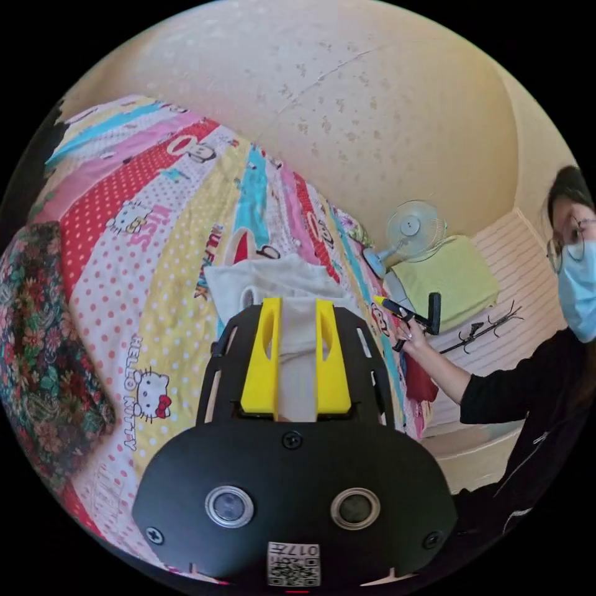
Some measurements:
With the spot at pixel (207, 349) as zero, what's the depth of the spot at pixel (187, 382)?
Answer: approximately -1.6 inches
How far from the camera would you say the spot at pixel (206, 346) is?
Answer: approximately 8.2 inches
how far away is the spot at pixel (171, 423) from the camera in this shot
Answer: approximately 5.1 inches
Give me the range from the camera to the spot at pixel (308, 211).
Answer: approximately 29.4 inches
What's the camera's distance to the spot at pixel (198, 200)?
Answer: approximately 11.3 inches
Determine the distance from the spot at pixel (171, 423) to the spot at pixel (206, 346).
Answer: approximately 4.2 inches
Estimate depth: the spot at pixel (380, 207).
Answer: approximately 46.6 inches
